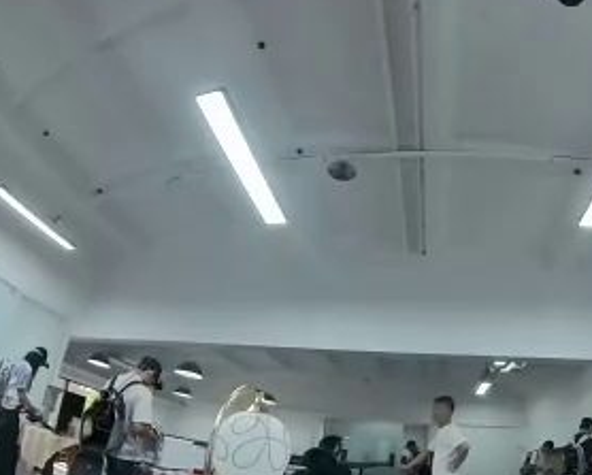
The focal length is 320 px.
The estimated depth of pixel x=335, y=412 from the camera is 4.745 meters.
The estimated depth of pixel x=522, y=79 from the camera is 1.943 meters.
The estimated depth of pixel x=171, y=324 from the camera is 4.283 meters.
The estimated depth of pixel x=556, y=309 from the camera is 2.568 meters.
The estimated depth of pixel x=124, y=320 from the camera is 4.703 meters.
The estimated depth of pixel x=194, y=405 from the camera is 6.043 meters.
